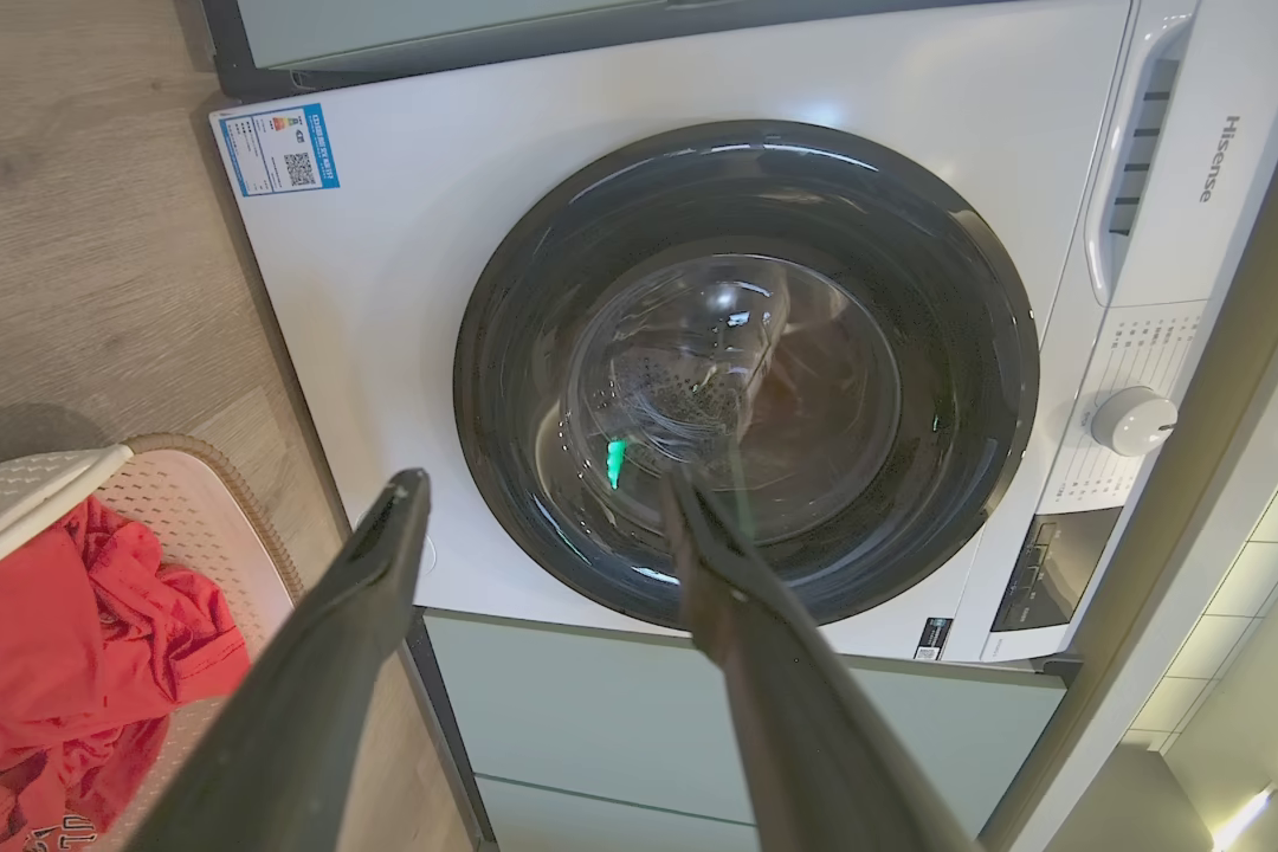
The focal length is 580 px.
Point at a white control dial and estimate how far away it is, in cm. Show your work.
Pixel: (1133, 419)
Edge pixels: (1102, 404), (1165, 438)
Apparent size = sqrt((1165 - 1102)^2 + (438 - 404)^2) = 72 px
Physical size ≈ 5.4 cm
Distance from the camera = focal length * physical size / apparent size = 580 * 5.4 / 72 = 43.5 cm
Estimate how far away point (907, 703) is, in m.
0.664
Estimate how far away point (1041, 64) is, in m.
0.354
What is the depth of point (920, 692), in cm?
65.0
